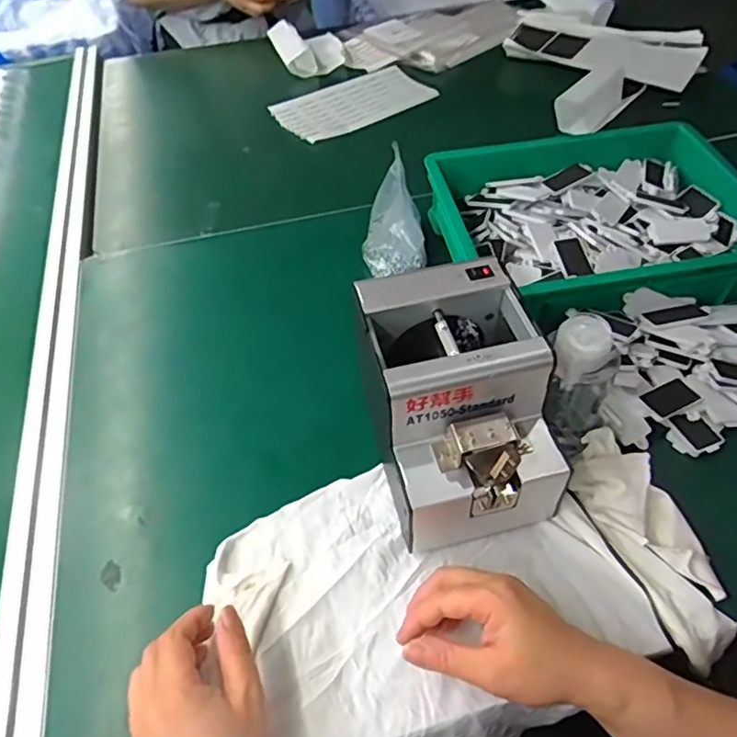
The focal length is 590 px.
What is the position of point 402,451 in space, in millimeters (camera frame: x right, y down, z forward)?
(27, 64, 447)

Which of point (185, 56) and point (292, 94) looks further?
point (185, 56)

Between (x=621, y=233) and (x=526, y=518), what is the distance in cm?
36.5

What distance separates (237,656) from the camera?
0.387m

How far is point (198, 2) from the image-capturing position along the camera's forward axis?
1.182 m

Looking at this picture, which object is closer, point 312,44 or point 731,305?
point 731,305

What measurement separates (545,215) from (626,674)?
0.486 m

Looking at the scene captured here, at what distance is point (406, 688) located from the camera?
415 millimetres

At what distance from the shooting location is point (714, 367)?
1.784 feet

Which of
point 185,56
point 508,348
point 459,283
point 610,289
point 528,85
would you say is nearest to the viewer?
point 508,348

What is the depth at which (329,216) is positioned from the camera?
0.756 metres

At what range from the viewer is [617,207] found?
2.367 ft

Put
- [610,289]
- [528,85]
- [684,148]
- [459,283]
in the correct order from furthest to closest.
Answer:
[528,85] → [684,148] → [610,289] → [459,283]

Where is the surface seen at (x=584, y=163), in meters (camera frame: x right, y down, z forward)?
(0.276, -0.260, 0.749)

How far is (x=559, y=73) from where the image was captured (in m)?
0.991

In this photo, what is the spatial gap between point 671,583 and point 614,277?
28.8 centimetres

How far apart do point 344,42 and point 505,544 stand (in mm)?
957

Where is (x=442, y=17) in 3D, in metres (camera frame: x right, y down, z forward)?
(0.144, -0.673, 1.147)

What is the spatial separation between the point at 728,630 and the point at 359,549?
0.931 ft

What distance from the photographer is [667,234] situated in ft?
2.247

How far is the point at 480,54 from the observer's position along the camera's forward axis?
3.306ft

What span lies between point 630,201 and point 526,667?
55.7 cm
